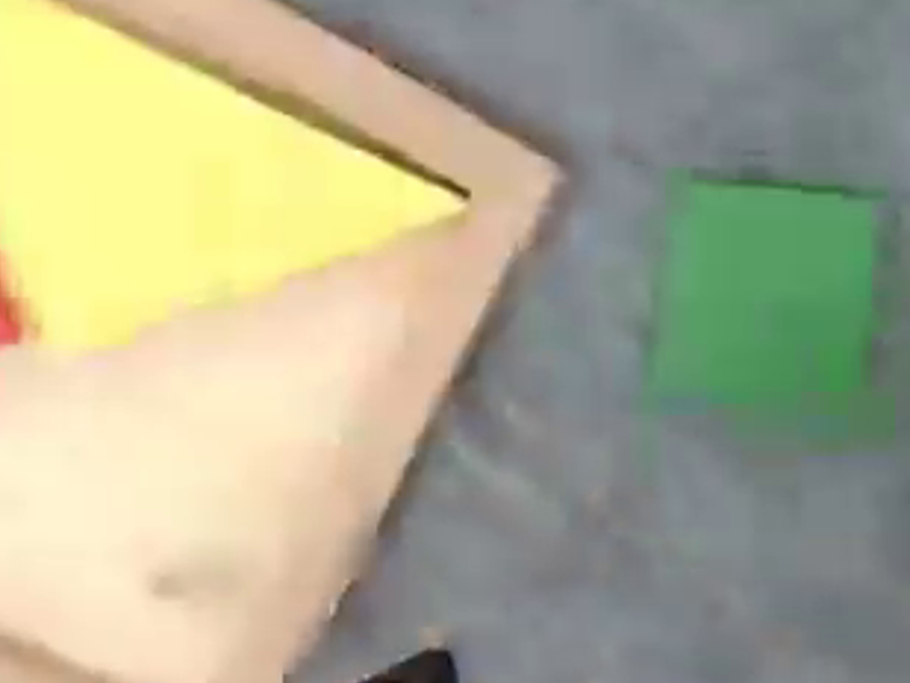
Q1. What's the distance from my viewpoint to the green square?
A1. Roughly 22.5 cm from the viewpoint.

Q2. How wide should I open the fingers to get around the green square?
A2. About 4.0 cm across.

